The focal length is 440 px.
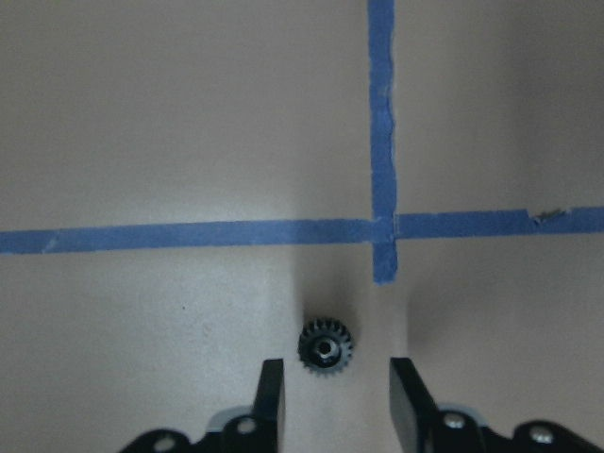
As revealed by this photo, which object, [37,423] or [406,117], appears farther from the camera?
[37,423]

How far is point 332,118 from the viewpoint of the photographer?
17.1 cm

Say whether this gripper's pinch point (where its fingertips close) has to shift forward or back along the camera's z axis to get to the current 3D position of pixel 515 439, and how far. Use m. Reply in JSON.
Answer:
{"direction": "back", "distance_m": 0.057}

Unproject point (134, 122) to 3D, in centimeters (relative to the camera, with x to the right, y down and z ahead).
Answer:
(-6.9, -4.2, 17.8)

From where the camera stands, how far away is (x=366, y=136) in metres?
0.171

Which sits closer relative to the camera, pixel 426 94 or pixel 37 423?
pixel 426 94

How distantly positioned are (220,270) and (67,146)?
8.1 centimetres

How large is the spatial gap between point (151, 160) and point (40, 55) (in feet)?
0.206

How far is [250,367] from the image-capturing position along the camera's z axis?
0.184 metres

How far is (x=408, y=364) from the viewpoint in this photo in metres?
0.150

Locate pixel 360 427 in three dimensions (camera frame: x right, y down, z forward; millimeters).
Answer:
(23, 84, 183)

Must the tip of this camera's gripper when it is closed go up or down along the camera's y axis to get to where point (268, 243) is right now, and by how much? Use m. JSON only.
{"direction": "up", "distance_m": 0.051}

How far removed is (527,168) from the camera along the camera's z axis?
0.550 ft

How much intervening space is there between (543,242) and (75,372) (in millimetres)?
202

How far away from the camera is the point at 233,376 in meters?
0.185

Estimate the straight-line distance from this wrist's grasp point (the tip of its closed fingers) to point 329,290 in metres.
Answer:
0.037

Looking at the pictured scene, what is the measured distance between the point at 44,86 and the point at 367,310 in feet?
0.527

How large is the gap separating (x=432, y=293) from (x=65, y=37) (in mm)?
180

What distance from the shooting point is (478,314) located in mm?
174

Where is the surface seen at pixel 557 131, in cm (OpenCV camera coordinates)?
(9.6, -3.6, 16.5)

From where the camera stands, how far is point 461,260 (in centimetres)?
17.3

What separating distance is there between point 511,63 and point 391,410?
13.4 cm

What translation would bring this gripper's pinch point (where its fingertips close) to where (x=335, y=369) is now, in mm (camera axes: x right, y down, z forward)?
(1, 0, 16)

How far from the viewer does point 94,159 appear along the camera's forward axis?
18.1 centimetres

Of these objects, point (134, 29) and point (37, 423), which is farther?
point (37, 423)
